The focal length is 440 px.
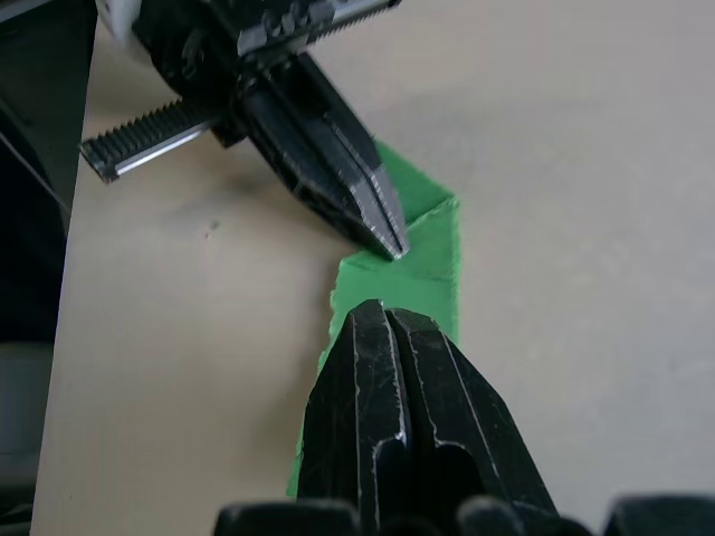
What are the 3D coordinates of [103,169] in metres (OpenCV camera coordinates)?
(-0.075, -0.028, 0.129)

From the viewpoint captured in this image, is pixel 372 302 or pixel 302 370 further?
pixel 302 370

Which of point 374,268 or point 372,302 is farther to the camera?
point 374,268

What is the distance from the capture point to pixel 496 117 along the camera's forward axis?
17.9 cm

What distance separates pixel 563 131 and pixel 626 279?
0.221 ft

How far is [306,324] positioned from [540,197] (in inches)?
3.74

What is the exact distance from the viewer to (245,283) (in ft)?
0.49

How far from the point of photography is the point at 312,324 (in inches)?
5.55

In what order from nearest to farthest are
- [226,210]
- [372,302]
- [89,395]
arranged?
[372,302]
[89,395]
[226,210]

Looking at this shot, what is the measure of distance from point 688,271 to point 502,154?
0.07 m

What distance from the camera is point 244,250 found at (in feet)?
0.51

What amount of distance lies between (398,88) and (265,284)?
0.347 feet

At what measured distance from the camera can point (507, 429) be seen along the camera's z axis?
0.06 m

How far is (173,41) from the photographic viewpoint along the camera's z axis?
0.444ft

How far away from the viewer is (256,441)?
123mm

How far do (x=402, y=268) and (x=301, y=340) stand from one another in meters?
0.04

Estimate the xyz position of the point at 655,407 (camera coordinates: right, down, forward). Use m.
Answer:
(0.082, 0.039, 0.119)

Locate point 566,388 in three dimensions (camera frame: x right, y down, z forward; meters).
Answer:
(0.059, 0.035, 0.123)

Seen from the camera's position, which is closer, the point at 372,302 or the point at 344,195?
the point at 372,302

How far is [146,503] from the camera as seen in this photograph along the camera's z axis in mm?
114

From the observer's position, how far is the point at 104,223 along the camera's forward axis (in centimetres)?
16.3

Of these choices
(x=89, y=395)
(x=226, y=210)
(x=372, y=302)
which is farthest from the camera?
(x=226, y=210)

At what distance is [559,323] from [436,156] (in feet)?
0.25
